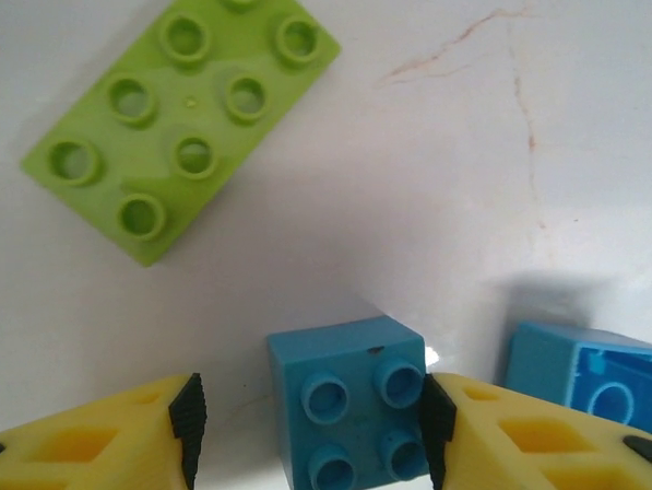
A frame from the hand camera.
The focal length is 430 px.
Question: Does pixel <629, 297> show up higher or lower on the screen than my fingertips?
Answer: Pixel <629, 297> is higher in the photo.

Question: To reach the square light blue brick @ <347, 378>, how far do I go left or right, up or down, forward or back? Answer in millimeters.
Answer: 8 mm to the right, 8 mm up and 3 mm back to reach the square light blue brick @ <347, 378>.

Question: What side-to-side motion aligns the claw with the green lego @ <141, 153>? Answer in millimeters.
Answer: 33 mm to the left.

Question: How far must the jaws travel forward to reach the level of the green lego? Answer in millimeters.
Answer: Around 13 mm to go.

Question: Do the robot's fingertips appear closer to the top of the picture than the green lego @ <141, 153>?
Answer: No.

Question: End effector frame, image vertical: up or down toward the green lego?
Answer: I'd say up.

